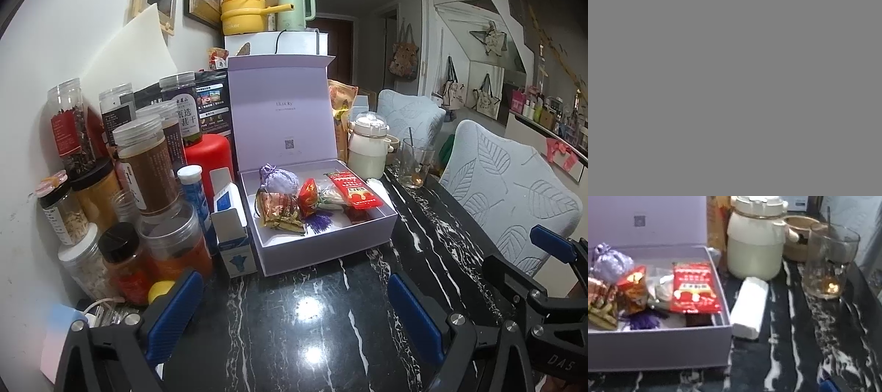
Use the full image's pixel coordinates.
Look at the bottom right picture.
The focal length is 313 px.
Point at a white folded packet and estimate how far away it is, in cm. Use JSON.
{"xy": [751, 308], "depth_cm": 43.5}
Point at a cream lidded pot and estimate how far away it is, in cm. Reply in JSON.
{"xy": [756, 242], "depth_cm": 48.7}
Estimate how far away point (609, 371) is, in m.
0.349
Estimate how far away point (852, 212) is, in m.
0.778
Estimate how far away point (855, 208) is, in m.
0.765
